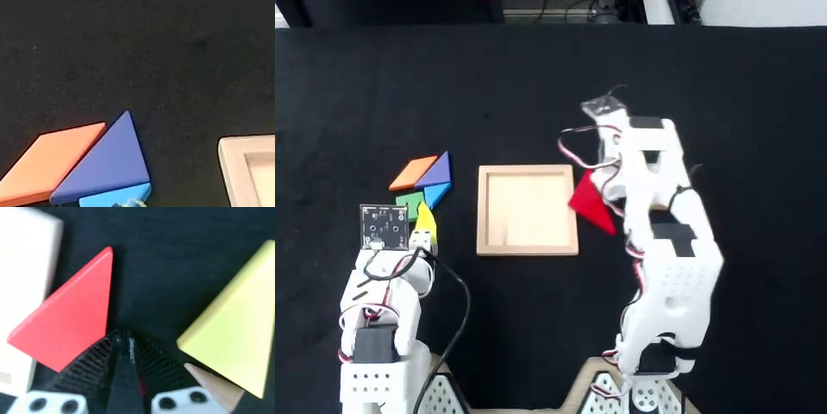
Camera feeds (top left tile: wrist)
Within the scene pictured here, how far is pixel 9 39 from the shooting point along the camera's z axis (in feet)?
0.99

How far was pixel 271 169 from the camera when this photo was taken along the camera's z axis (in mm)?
232

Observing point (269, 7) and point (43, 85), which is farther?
point (269, 7)

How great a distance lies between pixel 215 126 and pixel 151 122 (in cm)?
3.3

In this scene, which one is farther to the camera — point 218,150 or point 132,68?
point 132,68

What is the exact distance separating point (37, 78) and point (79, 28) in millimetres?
52

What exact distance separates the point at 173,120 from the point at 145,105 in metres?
0.02

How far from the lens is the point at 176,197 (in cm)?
22.3

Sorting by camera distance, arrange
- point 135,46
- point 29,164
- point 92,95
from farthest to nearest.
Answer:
point 135,46, point 92,95, point 29,164

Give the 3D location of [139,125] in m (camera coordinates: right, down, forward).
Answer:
(0.001, 0.012, 0.253)

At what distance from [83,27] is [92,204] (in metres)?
0.14

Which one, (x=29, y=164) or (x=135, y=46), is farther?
(x=135, y=46)

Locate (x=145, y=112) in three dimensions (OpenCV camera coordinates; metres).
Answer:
(0.004, 0.005, 0.259)

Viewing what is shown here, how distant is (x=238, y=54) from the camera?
0.29 meters

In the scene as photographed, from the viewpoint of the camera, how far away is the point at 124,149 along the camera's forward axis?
22.9cm

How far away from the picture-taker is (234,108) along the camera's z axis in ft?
0.86

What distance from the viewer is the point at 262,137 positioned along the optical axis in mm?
241

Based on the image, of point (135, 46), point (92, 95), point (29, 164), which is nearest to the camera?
point (29, 164)

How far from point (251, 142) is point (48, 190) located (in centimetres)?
10.1

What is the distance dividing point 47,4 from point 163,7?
78mm

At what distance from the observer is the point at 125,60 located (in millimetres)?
289

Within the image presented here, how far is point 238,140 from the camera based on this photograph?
0.24 m

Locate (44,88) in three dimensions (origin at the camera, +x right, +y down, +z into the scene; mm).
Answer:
(-53, -9, 270)
